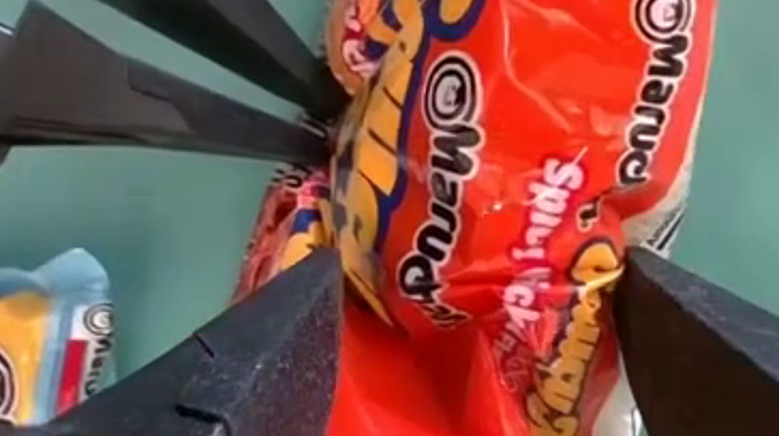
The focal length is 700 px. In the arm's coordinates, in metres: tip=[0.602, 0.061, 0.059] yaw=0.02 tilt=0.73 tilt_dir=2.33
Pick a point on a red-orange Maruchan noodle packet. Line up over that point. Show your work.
Red-orange Maruchan noodle packet: at (540, 107)
Where the gripper would land: (497, 290)
Gap right in the image ≈ 0.012 m
Gap up in the image ≈ 0.026 m
Image right, in the arm's axes = (cos(yaw), sin(yaw)) = (cos(0.02), sin(0.02)) = (1.000, 0.020)
Image up, in the arm's axes = (-sin(yaw), cos(yaw)) = (-0.020, 1.000)
Move = gap right * image right + gap up * image up = 0.012 * (1.000, 0.020) + 0.026 * (-0.020, 1.000) = (0.011, 0.026) m
Goal = tip + move = (0.602, 0.061) + (0.011, 0.026) = (0.613, 0.087) m
Length of the move = sqrt(0.011^2 + 0.026^2) = 0.028 m
Lined up before the move (within 0.02 m)? 0.028 >= 0.02, so no
